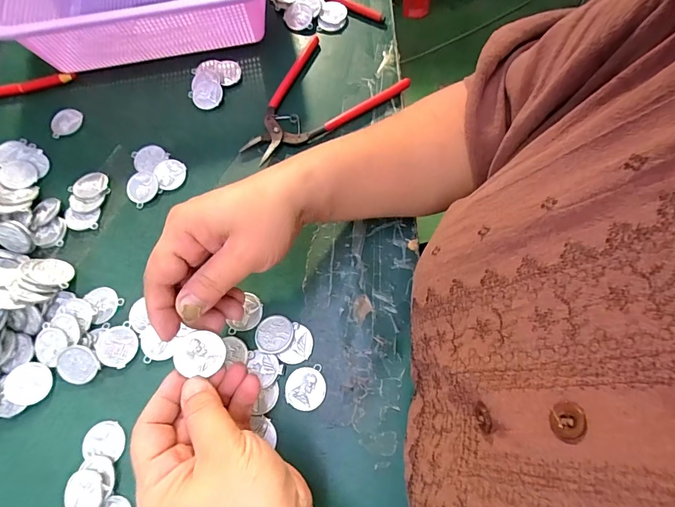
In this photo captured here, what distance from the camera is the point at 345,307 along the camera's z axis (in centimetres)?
30.5

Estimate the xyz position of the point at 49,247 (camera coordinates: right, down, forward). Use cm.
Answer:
(-24.6, -0.5, 33.4)

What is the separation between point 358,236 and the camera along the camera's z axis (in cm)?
32.7

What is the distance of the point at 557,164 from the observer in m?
0.185

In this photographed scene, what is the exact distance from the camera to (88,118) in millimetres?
384

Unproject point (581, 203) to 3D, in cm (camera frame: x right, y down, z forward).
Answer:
(10.5, -2.1, 16.8)

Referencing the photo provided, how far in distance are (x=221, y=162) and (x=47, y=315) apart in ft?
0.620

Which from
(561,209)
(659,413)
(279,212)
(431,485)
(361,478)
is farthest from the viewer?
(361,478)

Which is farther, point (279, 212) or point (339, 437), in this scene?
point (339, 437)

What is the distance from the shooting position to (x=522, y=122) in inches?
9.07

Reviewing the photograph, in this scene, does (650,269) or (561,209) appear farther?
(561,209)

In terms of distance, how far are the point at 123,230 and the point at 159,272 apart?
0.487ft

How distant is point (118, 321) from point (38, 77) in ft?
0.905

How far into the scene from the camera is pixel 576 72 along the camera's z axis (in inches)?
7.82

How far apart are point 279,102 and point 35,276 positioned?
0.255 metres

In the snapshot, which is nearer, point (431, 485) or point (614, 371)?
point (614, 371)

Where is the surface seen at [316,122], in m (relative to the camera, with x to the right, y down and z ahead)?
(-0.020, -0.125, 0.371)

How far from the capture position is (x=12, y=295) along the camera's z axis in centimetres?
29.3

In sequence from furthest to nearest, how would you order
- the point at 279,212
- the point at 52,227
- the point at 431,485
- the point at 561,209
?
the point at 52,227
the point at 279,212
the point at 431,485
the point at 561,209

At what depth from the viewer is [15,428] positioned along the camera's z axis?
0.287 meters

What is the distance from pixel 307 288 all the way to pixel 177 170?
0.165m

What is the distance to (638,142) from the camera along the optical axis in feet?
0.518

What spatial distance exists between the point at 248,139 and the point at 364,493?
30.5 cm
